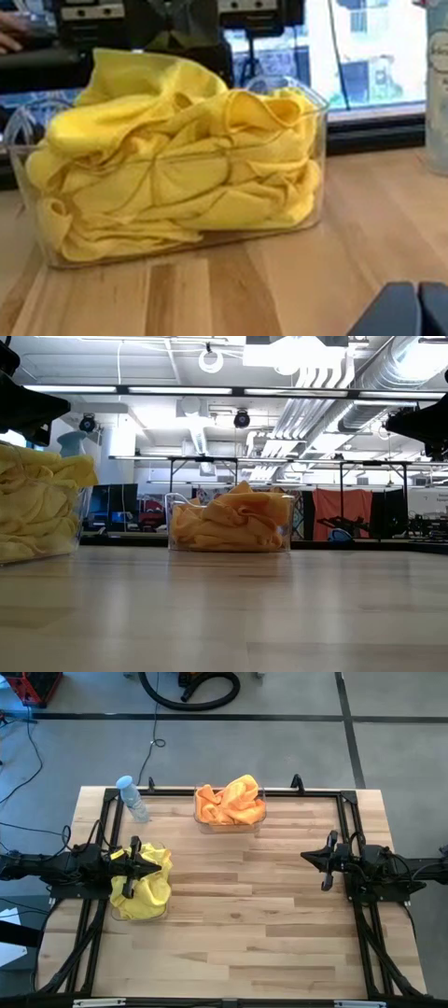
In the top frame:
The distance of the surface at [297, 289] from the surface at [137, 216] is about 5.6 inches.
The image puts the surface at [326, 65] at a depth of 130.3 inches.
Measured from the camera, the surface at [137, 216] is 21.7 inches away.
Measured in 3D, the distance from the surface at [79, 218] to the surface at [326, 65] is 113.4 inches.
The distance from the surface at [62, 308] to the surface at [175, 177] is 4.8 inches.
